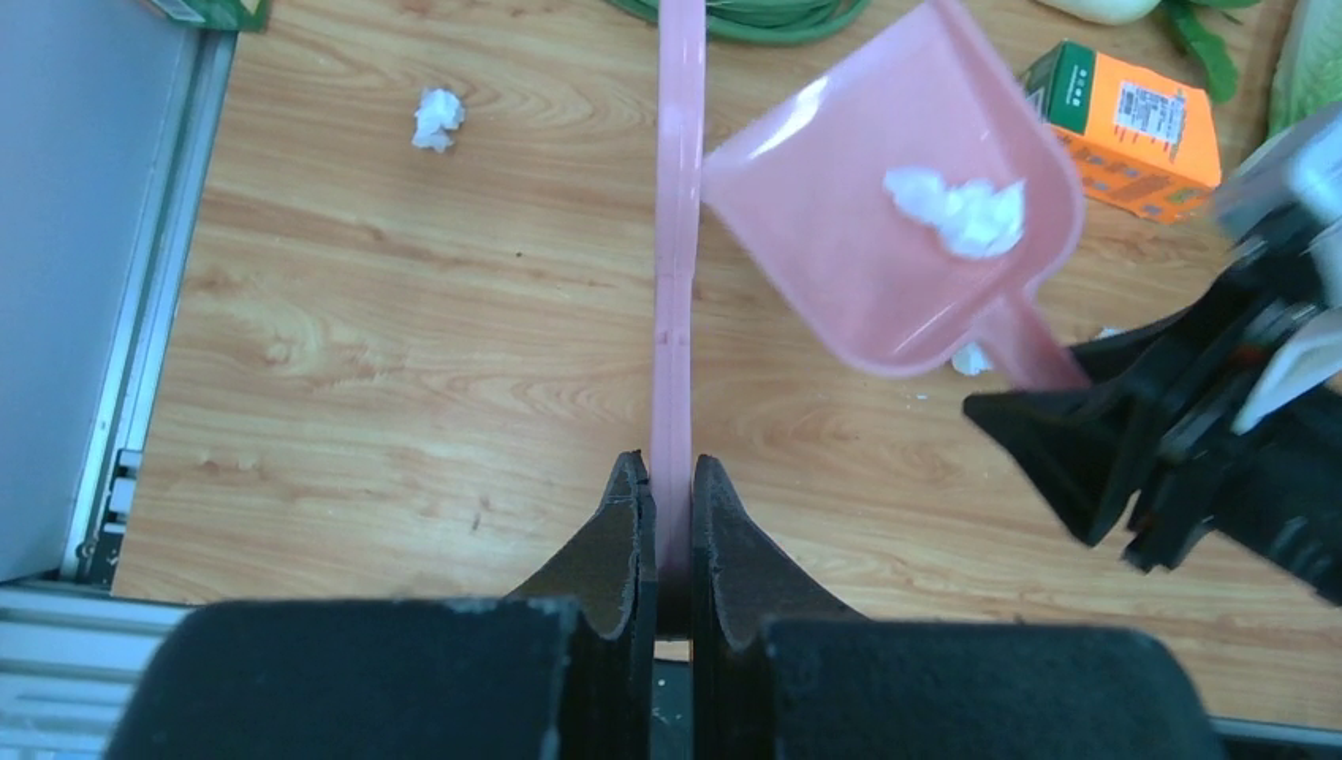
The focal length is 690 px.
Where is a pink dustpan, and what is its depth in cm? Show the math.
Pixel: (920, 103)
Edges: (813, 328), (1063, 152)
Apparent size = √((1063 - 813)² + (328 - 152)²) = 306 px
Real size ≈ 13.0 cm
Depth = focal length · real size / apparent size = 690 · 13.0 / 306 = 29.3 cm
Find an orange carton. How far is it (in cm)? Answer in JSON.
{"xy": [1130, 119], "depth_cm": 47.6}
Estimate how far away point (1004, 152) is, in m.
0.29
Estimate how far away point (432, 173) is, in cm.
47.2
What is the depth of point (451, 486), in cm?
45.9
